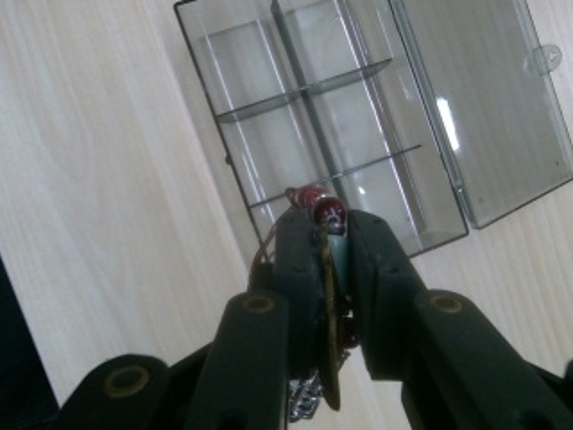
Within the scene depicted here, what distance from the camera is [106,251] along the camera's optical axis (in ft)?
0.844

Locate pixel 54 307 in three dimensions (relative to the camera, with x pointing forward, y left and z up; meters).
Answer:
(0.255, 0.152, -0.061)

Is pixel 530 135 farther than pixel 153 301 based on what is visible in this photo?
Yes

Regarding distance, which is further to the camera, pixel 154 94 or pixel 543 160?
pixel 543 160

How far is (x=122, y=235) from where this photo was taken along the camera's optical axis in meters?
0.258

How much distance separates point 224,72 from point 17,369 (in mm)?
274

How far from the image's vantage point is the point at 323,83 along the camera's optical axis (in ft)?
0.869

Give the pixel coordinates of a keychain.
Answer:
(324, 269)

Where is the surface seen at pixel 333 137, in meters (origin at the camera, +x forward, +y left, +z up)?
(0.270, -0.033, 0.054)

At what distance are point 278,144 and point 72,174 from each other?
0.448 feet

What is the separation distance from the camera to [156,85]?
258 millimetres

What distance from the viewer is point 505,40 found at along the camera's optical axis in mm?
276

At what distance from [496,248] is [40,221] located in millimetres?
320

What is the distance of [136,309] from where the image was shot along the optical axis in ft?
0.853

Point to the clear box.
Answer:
(376, 115)

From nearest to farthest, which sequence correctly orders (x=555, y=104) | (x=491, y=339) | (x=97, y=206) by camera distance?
(x=491, y=339)
(x=97, y=206)
(x=555, y=104)

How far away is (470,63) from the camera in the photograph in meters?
0.274

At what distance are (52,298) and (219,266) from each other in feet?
0.361

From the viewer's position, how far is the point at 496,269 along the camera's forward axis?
289 mm
